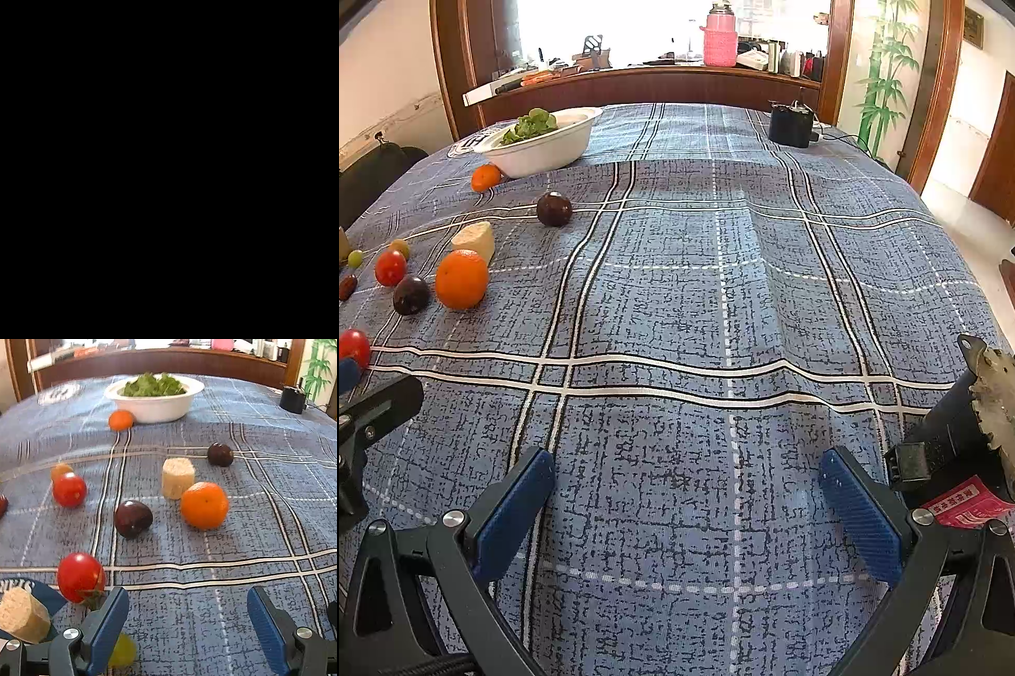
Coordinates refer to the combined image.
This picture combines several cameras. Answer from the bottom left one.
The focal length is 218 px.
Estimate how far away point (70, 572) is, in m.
0.123
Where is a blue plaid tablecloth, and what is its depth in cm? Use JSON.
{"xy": [268, 499], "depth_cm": 20.7}
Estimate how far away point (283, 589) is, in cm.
14.8
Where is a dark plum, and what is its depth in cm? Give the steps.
Location: (132, 518)
Edge pixels: (120, 503), (142, 531)
Apparent size = sqrt((142 - 120)^2 + (531 - 503)^2) = 36 px
Physical size: about 2.8 cm
Depth = focal length * physical size / apparent size = 218 * 2.8 / 36 = 17.0 cm
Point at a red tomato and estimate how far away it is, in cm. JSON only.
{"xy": [80, 577], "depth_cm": 12.4}
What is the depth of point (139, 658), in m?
0.117
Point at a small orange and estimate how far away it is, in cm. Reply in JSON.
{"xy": [121, 420], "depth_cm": 25.9}
